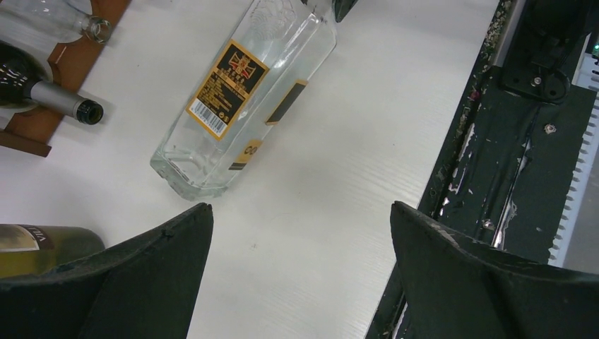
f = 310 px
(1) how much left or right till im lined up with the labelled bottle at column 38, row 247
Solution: 227 millimetres to the left.
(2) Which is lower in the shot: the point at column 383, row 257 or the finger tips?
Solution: The point at column 383, row 257.
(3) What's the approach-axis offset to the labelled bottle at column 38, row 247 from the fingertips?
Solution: Approx. 35 millimetres.
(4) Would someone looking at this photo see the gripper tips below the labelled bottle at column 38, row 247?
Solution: No.
